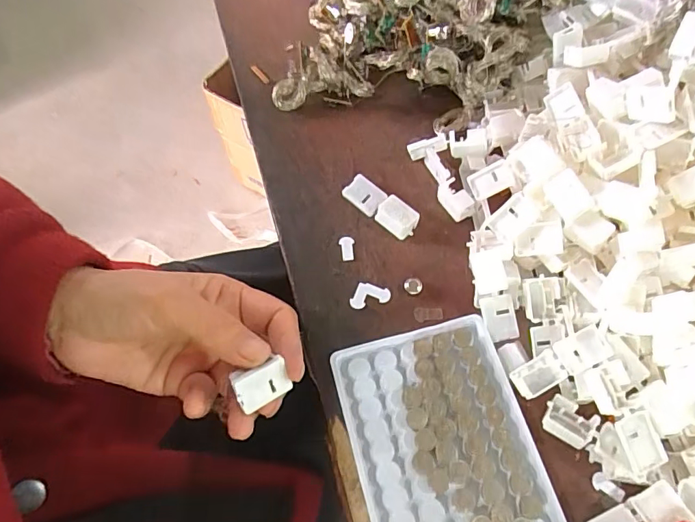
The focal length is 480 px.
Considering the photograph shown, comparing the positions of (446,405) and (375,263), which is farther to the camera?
(375,263)

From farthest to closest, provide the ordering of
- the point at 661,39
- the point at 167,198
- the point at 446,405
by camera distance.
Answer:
the point at 167,198 → the point at 661,39 → the point at 446,405

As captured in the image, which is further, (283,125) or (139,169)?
(139,169)

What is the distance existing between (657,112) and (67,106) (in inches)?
59.76

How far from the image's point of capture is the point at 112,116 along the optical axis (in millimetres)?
1363

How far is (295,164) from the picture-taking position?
346mm

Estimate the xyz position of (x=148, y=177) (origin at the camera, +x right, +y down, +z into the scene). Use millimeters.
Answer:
(-491, -206, 1230)

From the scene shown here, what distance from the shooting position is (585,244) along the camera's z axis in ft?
0.917

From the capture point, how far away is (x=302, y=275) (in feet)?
1.023

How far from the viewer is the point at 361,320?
0.295 metres

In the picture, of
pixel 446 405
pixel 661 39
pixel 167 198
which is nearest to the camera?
pixel 446 405

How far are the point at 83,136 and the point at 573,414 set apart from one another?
1388 mm

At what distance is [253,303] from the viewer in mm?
275

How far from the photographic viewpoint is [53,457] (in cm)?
31.0

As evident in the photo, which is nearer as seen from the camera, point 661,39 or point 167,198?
point 661,39

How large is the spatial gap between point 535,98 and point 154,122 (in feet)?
4.018

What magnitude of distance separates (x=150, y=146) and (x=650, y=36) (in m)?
1.219

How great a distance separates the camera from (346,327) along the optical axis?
0.293m

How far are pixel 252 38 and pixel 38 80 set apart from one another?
1.405 m

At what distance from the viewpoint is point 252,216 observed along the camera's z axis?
119.6cm

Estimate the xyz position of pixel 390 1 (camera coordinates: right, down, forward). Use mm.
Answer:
(31, -185, 342)

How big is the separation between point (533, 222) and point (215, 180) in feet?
3.453

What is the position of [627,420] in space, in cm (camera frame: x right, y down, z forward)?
(14.8, 8.4, 24.6)
